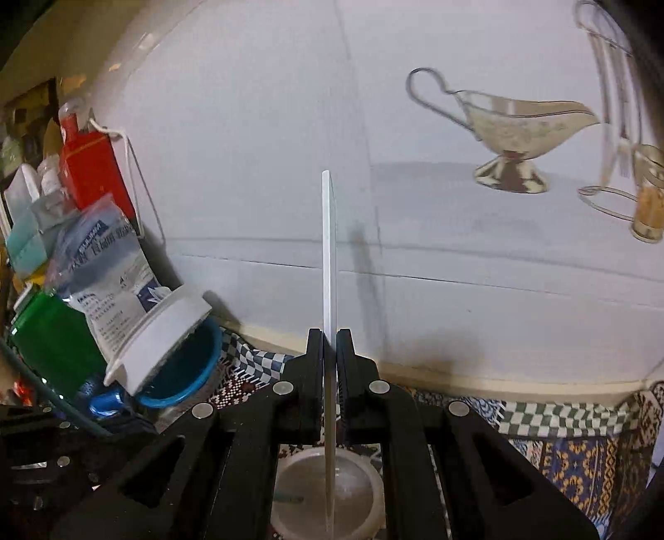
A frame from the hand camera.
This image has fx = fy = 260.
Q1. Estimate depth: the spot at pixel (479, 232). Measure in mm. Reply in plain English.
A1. The estimated depth of the spot at pixel (479, 232) from the camera is 158 mm.

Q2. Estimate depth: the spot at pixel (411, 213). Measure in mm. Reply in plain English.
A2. The estimated depth of the spot at pixel (411, 213) from the camera is 175 mm.

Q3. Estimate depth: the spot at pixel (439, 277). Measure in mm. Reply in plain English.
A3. The estimated depth of the spot at pixel (439, 277) from the camera is 195 mm.

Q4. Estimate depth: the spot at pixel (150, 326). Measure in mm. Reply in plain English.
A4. The estimated depth of the spot at pixel (150, 326) from the camera is 236 mm.

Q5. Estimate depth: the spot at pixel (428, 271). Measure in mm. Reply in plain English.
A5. The estimated depth of the spot at pixel (428, 271) from the camera is 197 mm.

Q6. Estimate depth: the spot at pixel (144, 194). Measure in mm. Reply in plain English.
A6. The estimated depth of the spot at pixel (144, 194) from the camera is 317 mm.

